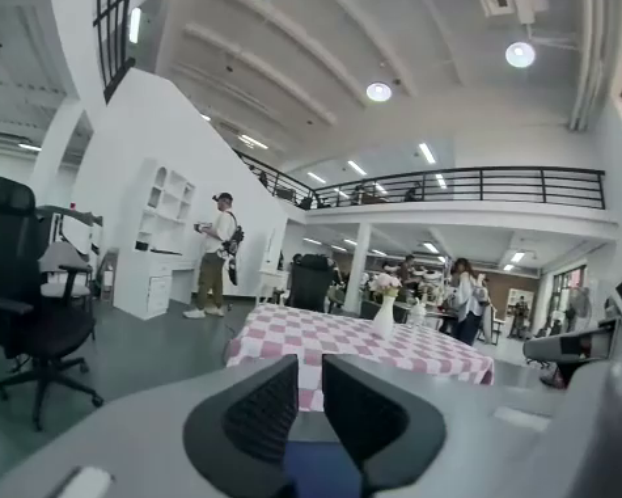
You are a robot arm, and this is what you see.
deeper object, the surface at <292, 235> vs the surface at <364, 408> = the surface at <292, 235>
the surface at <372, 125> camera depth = 4.83 metres
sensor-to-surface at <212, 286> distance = 2.47 metres
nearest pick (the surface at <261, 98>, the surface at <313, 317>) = the surface at <313, 317>
